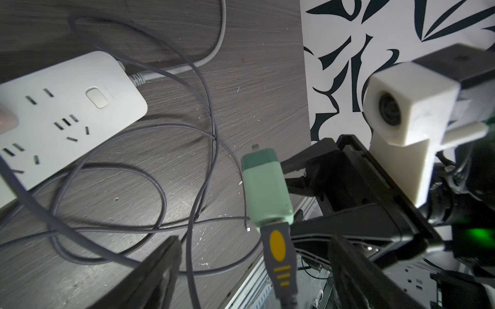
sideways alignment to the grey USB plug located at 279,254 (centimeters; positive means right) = 1.4
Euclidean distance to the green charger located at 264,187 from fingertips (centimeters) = 3.1
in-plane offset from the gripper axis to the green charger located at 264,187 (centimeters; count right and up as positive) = (0.7, 2.3)
